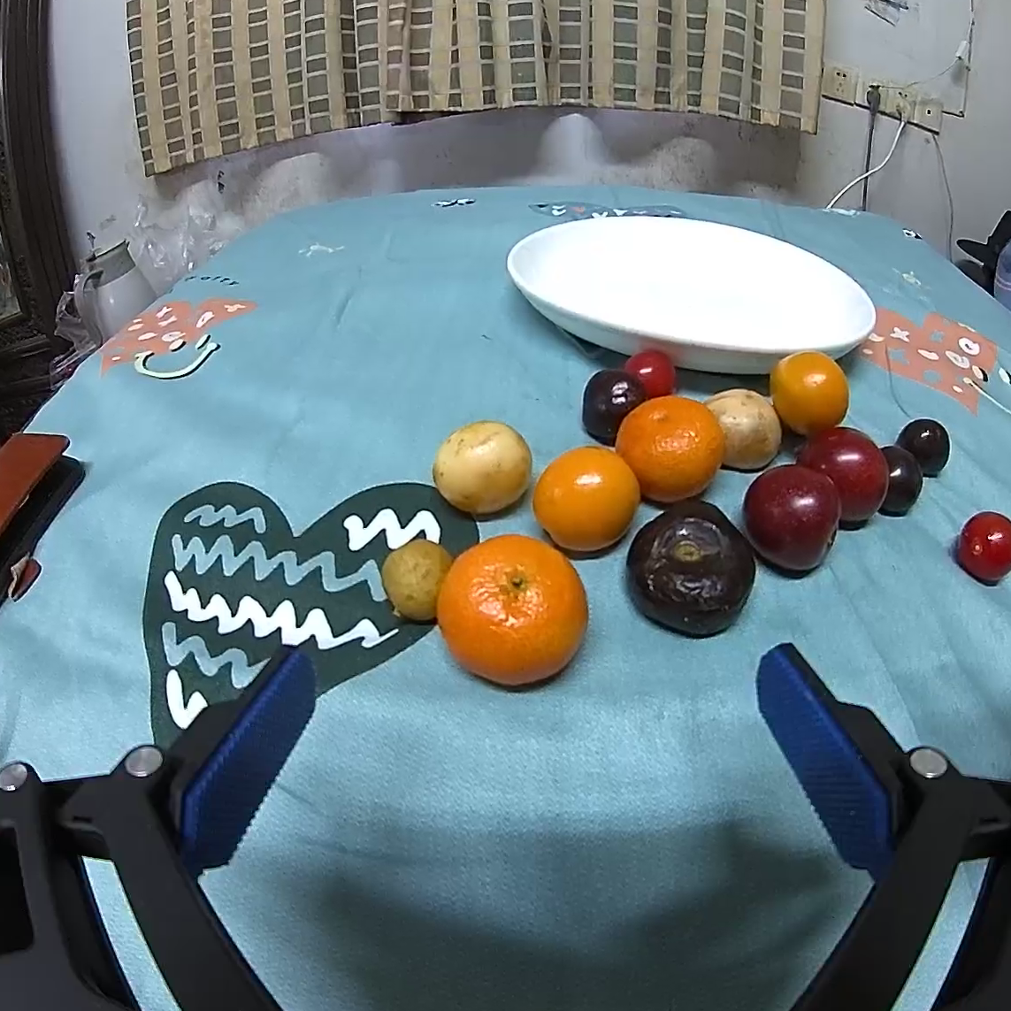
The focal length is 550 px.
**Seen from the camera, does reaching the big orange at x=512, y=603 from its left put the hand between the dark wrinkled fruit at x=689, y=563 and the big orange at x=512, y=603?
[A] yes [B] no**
[B] no

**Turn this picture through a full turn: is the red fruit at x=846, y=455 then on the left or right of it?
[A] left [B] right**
[B] right

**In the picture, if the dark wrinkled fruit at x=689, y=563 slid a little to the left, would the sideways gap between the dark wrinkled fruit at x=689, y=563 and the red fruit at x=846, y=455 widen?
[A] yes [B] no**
[A] yes

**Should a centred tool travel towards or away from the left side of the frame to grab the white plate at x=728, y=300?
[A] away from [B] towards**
[A] away from

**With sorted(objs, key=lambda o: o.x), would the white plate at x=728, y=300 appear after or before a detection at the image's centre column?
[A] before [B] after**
[B] after

